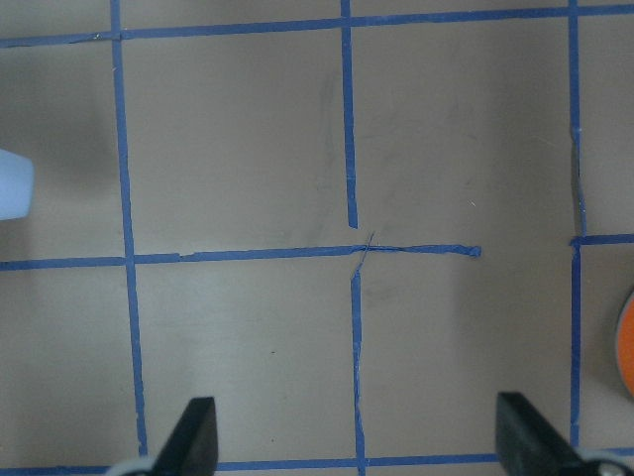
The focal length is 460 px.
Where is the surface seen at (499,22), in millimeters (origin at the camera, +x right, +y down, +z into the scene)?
(189, -227, 479)

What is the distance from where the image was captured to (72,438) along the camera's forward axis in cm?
51.4

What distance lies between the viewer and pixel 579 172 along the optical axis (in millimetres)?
485

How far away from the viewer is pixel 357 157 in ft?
1.606

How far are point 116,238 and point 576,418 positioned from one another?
0.537 meters

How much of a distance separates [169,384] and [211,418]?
404 mm

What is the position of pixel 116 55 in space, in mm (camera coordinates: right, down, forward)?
(-215, -197, 489)

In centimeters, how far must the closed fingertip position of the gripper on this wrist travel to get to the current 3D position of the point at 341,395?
36.1

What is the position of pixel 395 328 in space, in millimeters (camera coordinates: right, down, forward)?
(84, 96, 498)

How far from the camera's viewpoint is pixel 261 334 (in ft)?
1.647

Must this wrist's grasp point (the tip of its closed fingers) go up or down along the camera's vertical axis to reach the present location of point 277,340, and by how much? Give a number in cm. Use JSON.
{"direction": "down", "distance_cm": 5.2}

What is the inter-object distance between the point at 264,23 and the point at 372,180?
7.91 inches

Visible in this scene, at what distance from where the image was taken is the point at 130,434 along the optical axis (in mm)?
512

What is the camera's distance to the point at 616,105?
48.1cm

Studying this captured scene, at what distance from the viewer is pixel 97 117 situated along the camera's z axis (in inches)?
19.42

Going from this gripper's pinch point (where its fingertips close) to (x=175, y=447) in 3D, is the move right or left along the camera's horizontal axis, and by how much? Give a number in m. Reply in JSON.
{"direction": "left", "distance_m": 0.048}

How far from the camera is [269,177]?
0.493 meters

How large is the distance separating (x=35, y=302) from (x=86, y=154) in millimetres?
174

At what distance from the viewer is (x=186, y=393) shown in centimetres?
50.8

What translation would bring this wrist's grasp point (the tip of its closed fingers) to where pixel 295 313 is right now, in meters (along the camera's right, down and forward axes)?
(-0.037, 0.023, 0.339)

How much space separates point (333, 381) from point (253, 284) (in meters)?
0.138

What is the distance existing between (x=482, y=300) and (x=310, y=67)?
12.16 inches
